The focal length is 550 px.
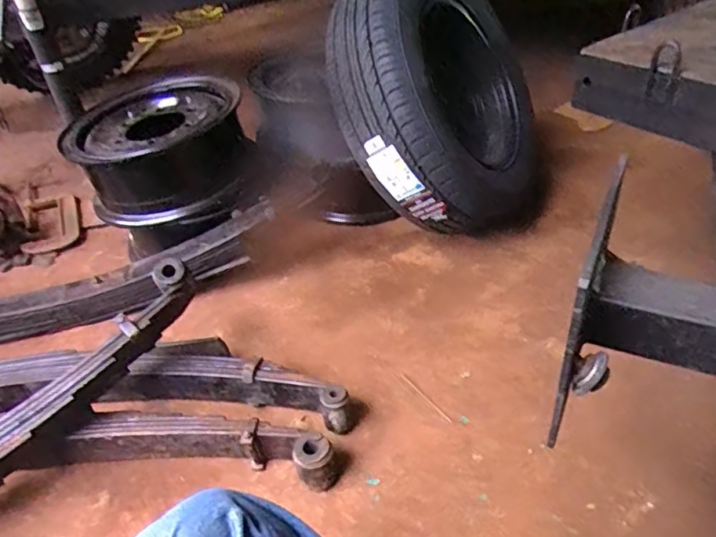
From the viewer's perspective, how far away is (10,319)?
3.926 feet

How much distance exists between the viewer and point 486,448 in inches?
36.86

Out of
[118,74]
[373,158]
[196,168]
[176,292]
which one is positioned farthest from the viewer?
[118,74]

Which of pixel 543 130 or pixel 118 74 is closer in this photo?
pixel 543 130

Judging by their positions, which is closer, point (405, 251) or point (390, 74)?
point (390, 74)

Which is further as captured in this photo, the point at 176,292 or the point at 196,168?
the point at 196,168

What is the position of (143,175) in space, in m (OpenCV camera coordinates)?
(-0.457, -0.196, 1.187)

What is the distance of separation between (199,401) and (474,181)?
0.693 meters

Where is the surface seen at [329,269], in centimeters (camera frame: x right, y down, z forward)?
(-6.7, 0.2, 131.5)

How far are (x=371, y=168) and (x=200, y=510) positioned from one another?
80.0 centimetres

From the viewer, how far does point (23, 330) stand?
121.6cm

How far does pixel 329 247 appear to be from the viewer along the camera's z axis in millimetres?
1373

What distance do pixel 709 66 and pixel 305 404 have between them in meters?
0.840

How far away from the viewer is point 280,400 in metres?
1.010

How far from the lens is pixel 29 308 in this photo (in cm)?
118.7

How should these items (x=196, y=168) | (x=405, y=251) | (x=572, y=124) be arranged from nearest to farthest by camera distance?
(x=196, y=168) < (x=405, y=251) < (x=572, y=124)

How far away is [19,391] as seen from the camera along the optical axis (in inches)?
40.39

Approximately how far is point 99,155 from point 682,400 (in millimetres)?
1309

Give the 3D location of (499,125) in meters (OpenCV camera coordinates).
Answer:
(0.353, -0.356, 1.376)

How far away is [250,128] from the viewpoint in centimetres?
137.1

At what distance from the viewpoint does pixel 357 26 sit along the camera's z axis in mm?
1079

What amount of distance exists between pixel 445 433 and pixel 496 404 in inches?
4.78

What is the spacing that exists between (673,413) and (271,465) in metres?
0.766
